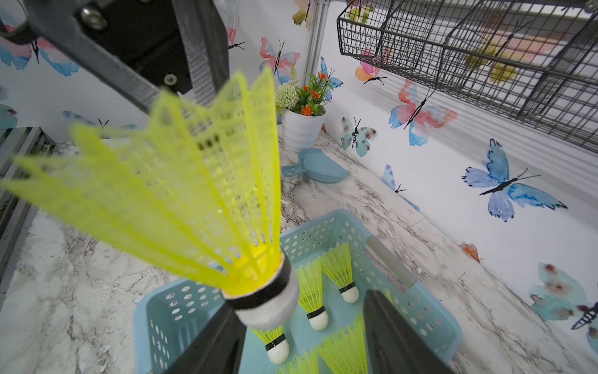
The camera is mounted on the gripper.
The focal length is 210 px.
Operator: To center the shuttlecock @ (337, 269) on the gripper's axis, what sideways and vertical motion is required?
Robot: The alignment correction needed for the shuttlecock @ (337, 269) in the gripper's own frame is 55 millimetres right and 164 millimetres down.
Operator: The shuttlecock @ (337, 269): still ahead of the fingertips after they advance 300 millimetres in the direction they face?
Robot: Nope
